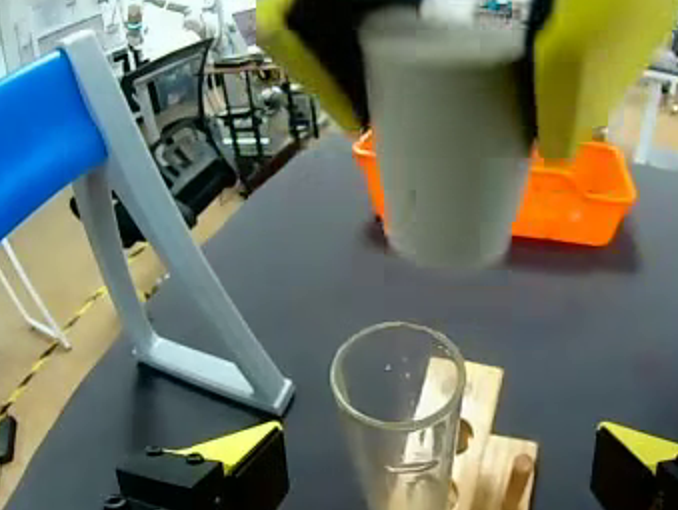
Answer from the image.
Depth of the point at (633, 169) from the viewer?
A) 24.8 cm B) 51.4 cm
B)

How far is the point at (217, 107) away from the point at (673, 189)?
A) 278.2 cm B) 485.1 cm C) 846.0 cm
A)

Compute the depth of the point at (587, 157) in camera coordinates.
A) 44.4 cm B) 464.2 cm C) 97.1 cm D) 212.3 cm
A)

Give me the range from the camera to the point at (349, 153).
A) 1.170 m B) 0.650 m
B)

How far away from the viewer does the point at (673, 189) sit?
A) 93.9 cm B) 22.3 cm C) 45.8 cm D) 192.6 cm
C)

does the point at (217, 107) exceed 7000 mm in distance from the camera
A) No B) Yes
A)

